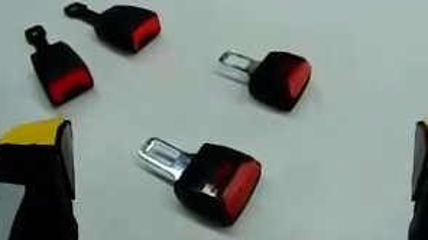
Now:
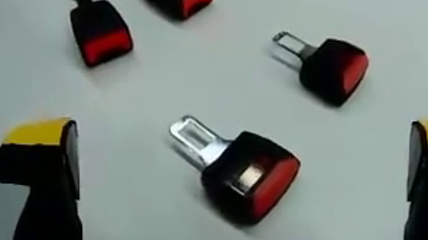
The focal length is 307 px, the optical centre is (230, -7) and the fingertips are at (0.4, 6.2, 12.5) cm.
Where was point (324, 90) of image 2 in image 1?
[273, 98]
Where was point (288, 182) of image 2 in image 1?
[254, 183]
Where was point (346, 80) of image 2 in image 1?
[292, 87]
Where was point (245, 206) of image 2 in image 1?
[218, 208]
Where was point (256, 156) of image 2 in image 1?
[220, 164]
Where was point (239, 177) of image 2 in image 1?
[208, 184]
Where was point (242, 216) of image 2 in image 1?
[217, 218]
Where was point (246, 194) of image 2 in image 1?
[217, 197]
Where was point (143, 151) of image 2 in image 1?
[117, 173]
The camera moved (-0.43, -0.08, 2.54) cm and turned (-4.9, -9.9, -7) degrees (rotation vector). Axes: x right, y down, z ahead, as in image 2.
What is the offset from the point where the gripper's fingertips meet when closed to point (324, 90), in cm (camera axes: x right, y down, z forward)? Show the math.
Same point in image 1: (273, 98)
Lens distortion: large, but it has little effect on this depth
With the camera's turn undone = (273, 98) rotated by (4.9, 9.9, 7) degrees = (315, 80)
Disparity in y = 80 - 90 = -10 px
Pixels from centre = 80 - (-7) = 87 px
Depth = (focal length · move down - pixels from centre · move ahead) / disparity = (307 · (-0.08) - 87 · 2.54) / (-10) = (-24.56 - 220.98) / (-10) = -245.54 / (-10) = 24.6 cm
Right of the camera ≈ 8.1 cm
Down from the camera ≈ 8.3 cm
From the fingertips = (right, down, depth) - fingertips = (8.1, 8.3, 24.6) - (0.4, 6.2, 12.5) = (7.7, 2.1, 12.1) cm
Between the fingers? no
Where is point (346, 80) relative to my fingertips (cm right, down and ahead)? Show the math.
Same point in image 1: (292, 87)
Lens distortion: too large to triangulate
Depth by eye ≈ 23.5 cm
Right of the camera ≈ 9.7 cm
Down from the camera ≈ 7.2 cm
From the fingertips = (right, down, depth) - fingertips = (9.7, 7.2, 23.5) - (0.4, 6.2, 12.5) = (9.3, 1.0, 11.0) cm
Between the fingers? no
